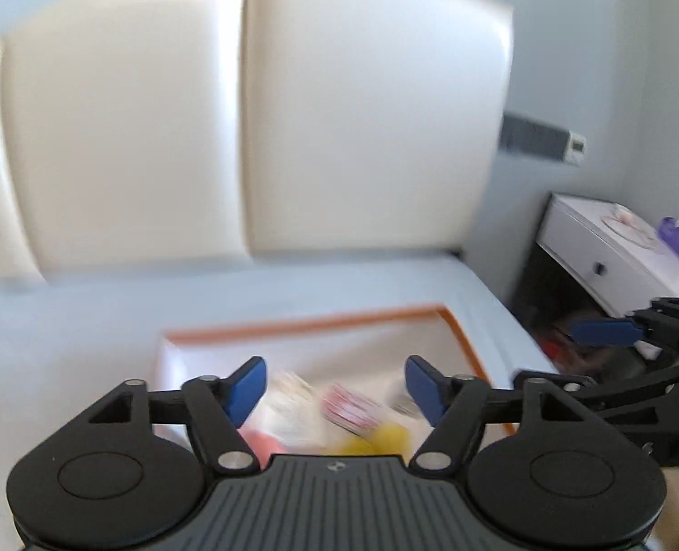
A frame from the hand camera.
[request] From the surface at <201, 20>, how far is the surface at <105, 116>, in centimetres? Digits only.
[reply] 21.8
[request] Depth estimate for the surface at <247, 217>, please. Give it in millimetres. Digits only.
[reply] 590
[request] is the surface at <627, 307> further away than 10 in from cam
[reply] Yep
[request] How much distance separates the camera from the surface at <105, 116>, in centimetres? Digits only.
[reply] 41.0
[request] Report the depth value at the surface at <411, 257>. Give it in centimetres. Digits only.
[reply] 69.8
